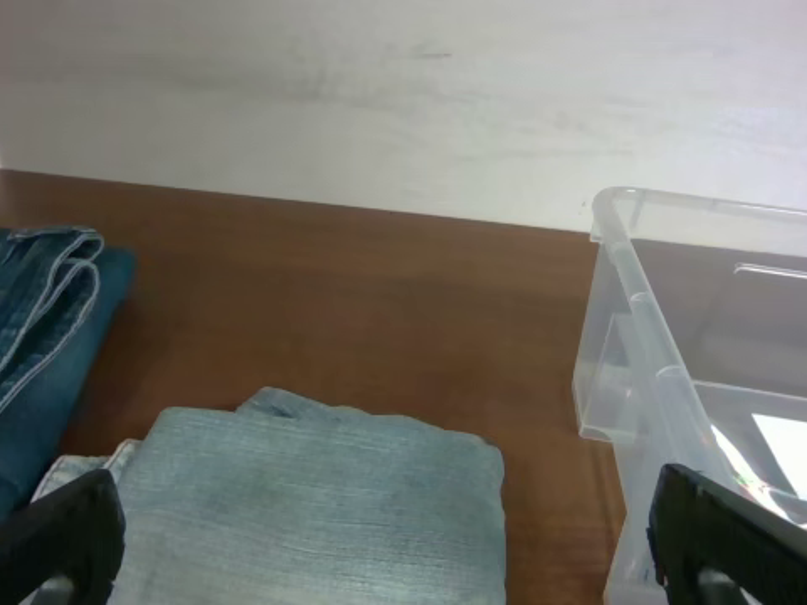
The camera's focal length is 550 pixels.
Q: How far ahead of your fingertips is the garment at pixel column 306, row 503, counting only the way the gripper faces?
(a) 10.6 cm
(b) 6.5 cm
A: (a)
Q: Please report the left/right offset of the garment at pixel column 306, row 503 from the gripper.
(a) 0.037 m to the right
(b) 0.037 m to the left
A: (b)
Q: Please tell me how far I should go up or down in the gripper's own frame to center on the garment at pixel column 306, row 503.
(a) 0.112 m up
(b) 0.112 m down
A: (b)
